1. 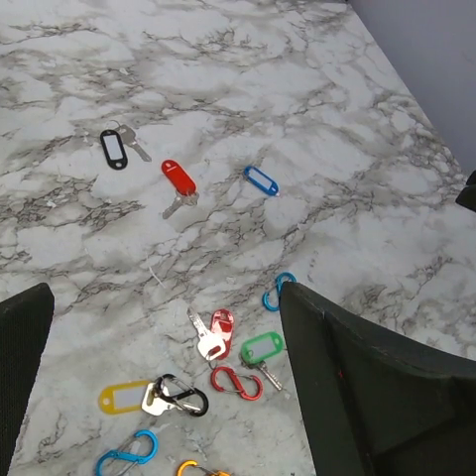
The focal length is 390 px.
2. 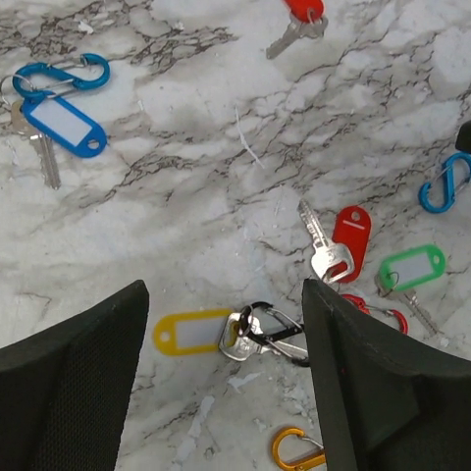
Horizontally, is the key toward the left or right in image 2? Right
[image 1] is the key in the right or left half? Left
